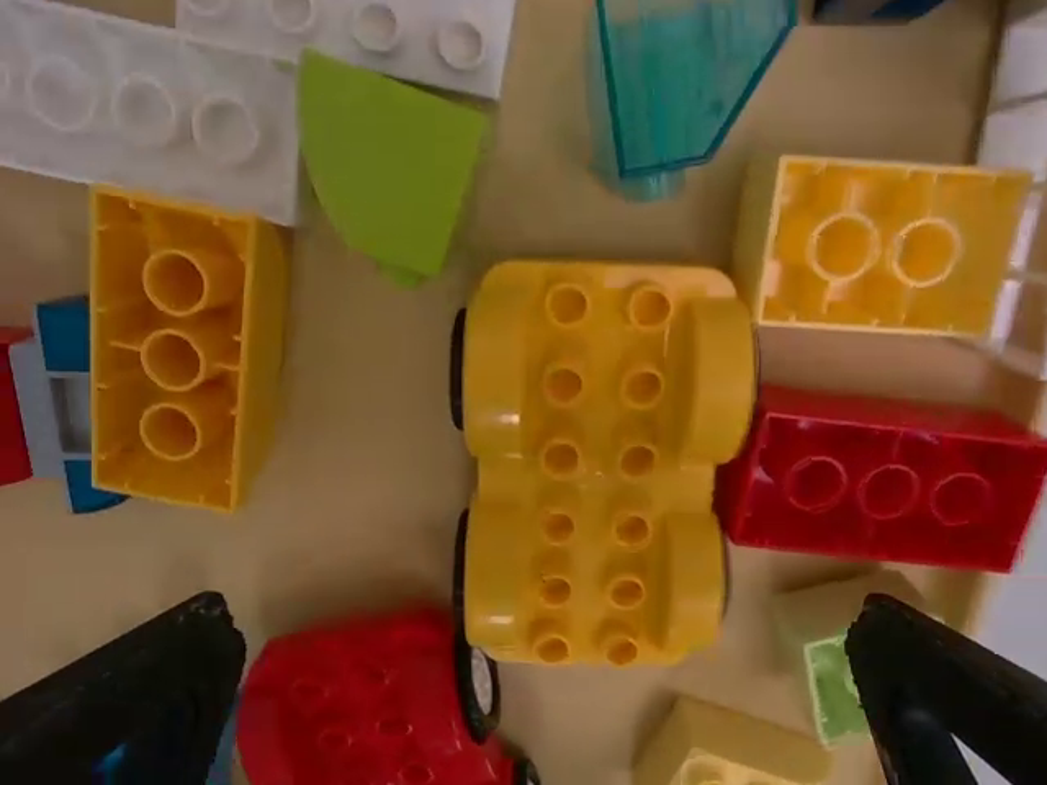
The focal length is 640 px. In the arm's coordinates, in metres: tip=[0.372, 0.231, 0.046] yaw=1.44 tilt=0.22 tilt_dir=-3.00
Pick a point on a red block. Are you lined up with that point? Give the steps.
Red block: at (884, 493)
Where the gripper would land: (552, 504)
Gap right in the picture ≈ 0.073 m
Gap up in the picture ≈ 0.003 m
Picture right, in the arm's axes = (cos(yaw), sin(yaw)) = (cos(1.44), sin(1.44)) = (0.130, 0.991)
Picture up, in the arm's axes = (-sin(yaw), cos(yaw)) = (-0.991, 0.130)
Move = gap right × picture right + gap up × picture up = 0.073 × (0.130, 0.991) + 0.003 × (-0.991, 0.130) = (0.007, 0.073) m
Target = tip + move = (0.372, 0.231) + (0.007, 0.073) = (0.379, 0.304) m
Length of the move = √(0.007² + 0.073²) = 0.073 m
Lined up (within 0.02 m)? 0.073 ≥ 0.02, so no
